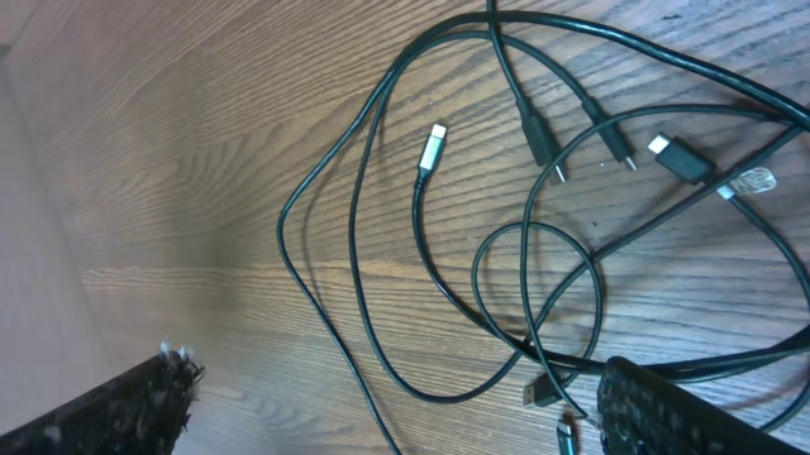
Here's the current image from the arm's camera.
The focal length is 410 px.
[request] Should the end effector go left or right so it's aligned with the black plug @ [681, 159]?
[reply] right
[request] My camera shows the black plug @ [681, 159]; should I move up or down in this frame to point straight at it?
[reply] up
[request] find the forward offset of the black plug @ [681, 159] from the fingertips along the tool axis
[reply] 10.5 cm
